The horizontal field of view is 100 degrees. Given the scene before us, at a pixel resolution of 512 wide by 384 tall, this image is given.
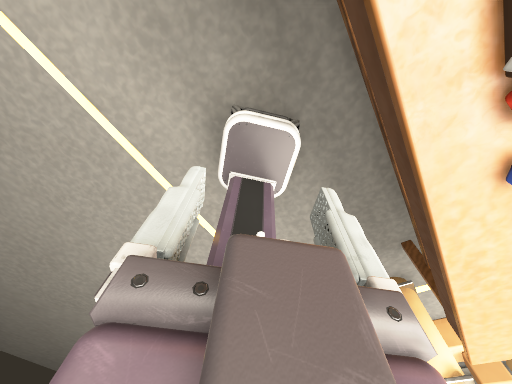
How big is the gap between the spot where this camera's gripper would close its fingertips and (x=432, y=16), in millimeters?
509

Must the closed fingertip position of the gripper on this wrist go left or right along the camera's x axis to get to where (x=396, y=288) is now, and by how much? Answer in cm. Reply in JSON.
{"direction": "right", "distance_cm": 5.3}

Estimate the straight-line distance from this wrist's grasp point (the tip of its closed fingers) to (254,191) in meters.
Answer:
0.939

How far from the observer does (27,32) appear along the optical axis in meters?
1.086

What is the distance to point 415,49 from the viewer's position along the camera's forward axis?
1.383 feet

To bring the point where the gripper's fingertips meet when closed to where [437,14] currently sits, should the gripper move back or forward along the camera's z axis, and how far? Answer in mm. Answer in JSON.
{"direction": "forward", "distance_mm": 234}

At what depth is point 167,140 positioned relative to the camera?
1.369m

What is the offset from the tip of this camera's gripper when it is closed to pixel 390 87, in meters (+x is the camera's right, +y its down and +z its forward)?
(0.295, -0.233, 0.323)

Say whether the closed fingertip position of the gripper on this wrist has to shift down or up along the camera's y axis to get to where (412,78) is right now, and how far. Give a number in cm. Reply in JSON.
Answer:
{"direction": "up", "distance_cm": 23.6}

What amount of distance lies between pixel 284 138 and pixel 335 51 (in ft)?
1.642

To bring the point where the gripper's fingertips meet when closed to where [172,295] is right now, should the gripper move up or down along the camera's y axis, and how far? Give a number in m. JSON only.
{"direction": "down", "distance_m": 0.028}

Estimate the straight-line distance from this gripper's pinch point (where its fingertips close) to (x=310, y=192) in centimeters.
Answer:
143.2

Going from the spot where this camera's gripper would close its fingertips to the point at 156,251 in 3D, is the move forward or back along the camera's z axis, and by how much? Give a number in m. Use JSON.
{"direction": "back", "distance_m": 0.073}

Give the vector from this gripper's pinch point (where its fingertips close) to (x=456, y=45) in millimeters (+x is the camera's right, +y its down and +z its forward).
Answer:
(381, -282, 257)

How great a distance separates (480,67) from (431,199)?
1.068ft

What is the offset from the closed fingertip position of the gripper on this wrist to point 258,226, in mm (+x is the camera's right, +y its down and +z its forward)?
(7, 141, 731)

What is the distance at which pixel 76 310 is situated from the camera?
260.4 cm

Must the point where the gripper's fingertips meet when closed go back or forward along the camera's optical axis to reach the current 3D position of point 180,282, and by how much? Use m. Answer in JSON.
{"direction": "back", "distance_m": 0.093}

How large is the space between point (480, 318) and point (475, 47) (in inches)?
43.68

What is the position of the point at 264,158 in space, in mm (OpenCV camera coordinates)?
(45, -177, 1141)
